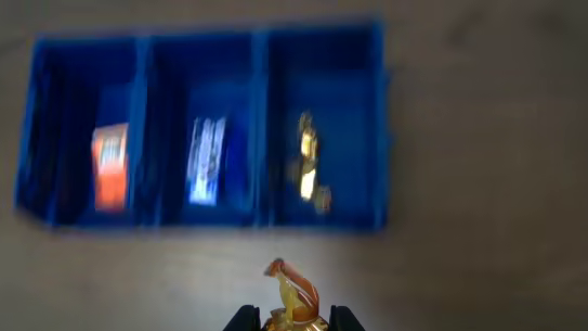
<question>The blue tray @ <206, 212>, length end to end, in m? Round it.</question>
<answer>0.29 m</answer>
